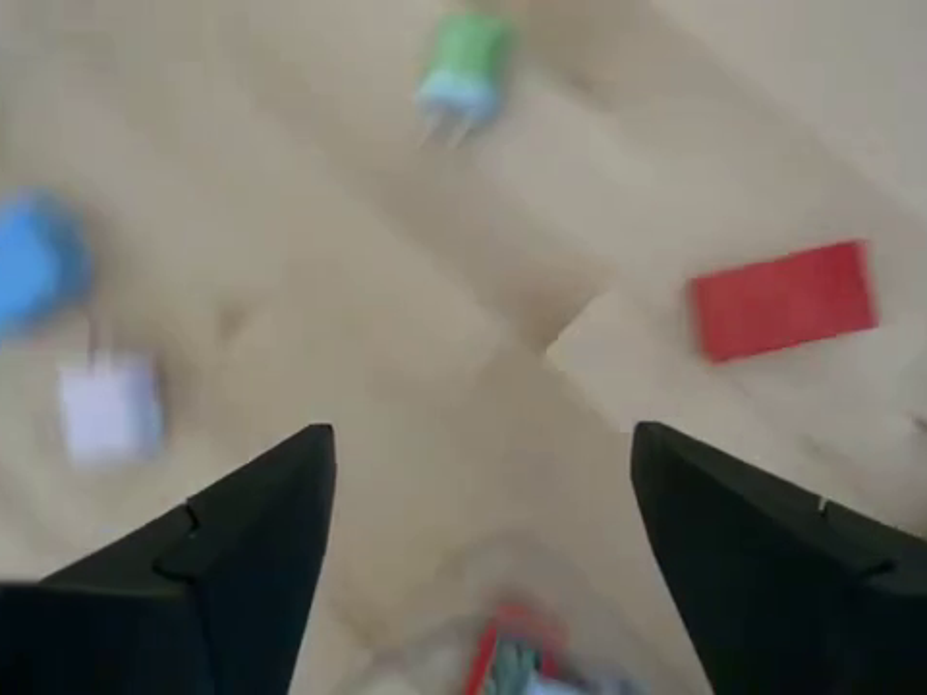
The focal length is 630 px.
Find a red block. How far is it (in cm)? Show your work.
Location: (781, 300)
Opposite edges: (773, 260), (794, 348)
Size in the image = √((794 - 773)² + (348 - 260)²) = 90 px
True size ≈ 3.6 cm
Distance = focal length × true size / size in the image = 630 × 3.6 / 90 = 25.2 cm
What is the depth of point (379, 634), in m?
0.300
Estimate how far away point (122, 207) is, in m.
0.311
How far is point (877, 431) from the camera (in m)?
0.254
